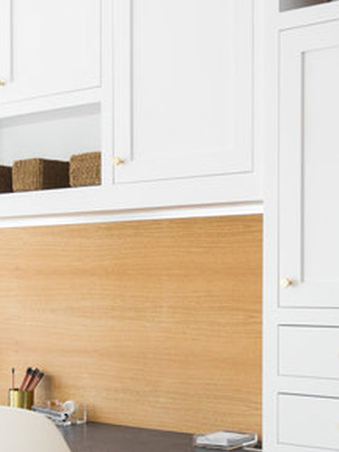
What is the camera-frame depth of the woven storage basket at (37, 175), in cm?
314.5
